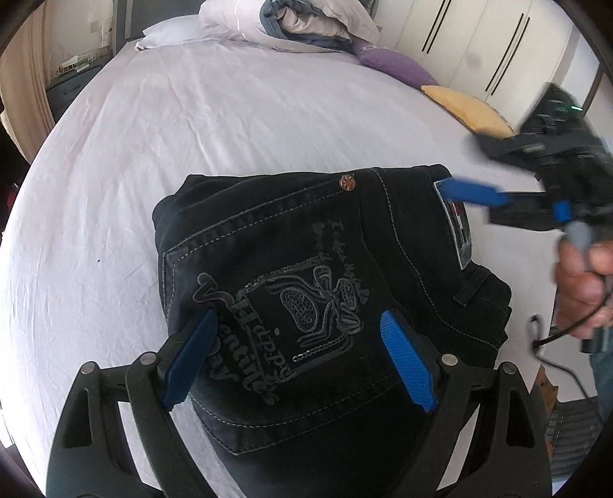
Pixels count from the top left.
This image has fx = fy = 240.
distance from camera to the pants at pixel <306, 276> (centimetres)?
12.5
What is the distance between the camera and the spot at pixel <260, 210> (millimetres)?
126
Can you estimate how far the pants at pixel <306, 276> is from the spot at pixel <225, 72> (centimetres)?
53.0
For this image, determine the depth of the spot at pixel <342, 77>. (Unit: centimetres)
53.8
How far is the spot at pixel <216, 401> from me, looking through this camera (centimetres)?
9.4
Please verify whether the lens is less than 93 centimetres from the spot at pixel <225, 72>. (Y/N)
Y
